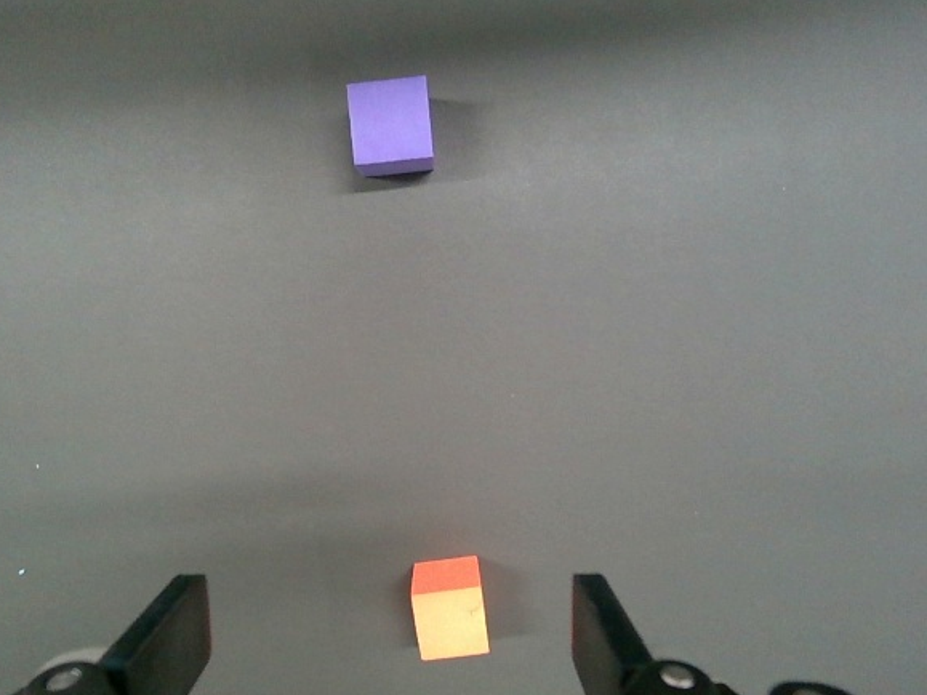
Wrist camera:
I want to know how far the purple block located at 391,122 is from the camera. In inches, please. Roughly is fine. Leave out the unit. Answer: 19
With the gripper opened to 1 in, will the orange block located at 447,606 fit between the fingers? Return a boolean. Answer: False
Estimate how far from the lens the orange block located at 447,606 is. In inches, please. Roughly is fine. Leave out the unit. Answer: 21
